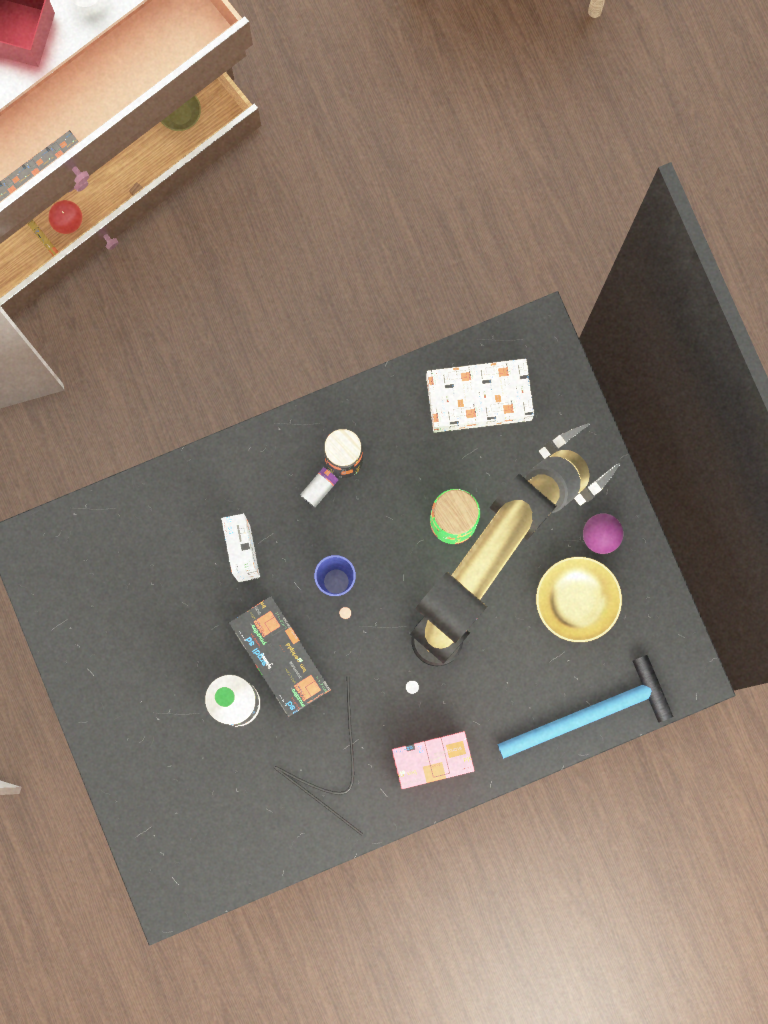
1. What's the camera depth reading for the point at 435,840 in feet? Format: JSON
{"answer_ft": 14.0}
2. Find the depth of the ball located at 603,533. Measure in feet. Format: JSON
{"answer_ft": 11.7}
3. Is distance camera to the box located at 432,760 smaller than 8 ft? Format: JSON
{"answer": false}
